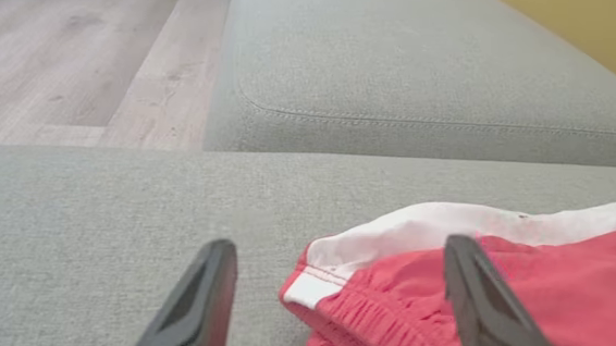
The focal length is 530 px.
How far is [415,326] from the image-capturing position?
16.7 cm

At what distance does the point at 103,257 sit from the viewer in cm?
26.4

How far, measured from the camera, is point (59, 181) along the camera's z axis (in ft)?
1.10

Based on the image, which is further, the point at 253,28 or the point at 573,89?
the point at 253,28

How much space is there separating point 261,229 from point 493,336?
22.1cm

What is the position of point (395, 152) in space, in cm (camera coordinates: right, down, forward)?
(9.2, -2.1, 55.6)

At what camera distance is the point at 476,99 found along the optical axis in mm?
584

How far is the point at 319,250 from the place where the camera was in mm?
209

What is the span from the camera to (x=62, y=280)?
249mm

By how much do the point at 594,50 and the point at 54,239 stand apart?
33.89 inches

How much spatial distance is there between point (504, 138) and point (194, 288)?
53.3 cm

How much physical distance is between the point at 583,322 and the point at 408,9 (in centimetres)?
73.3

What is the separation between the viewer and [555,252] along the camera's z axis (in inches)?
9.59

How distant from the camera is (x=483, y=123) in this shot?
0.57 m

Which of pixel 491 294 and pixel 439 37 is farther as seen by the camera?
pixel 439 37

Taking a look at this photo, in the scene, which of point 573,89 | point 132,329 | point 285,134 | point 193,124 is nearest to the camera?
point 132,329

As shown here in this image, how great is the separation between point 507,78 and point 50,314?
550 mm

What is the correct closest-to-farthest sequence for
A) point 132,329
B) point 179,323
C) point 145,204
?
1. point 179,323
2. point 132,329
3. point 145,204

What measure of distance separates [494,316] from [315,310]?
0.394 ft

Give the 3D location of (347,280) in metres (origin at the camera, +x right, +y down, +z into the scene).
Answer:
(0.015, 0.041, 0.198)

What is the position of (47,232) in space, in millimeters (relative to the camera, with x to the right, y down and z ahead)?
(-136, 31, 282)

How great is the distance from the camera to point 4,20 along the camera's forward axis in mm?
1822

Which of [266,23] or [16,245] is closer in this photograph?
[16,245]
